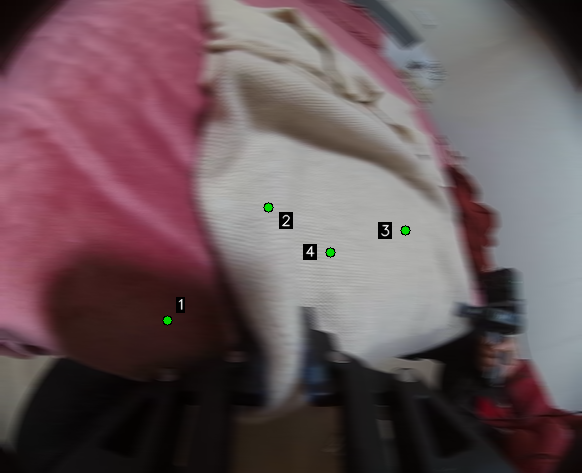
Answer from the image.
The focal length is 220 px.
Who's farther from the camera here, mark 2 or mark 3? Mark 3.
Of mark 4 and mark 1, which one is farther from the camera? Mark 4.
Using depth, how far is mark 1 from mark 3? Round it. 19 centimeters.
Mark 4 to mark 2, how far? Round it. 4 centimeters.
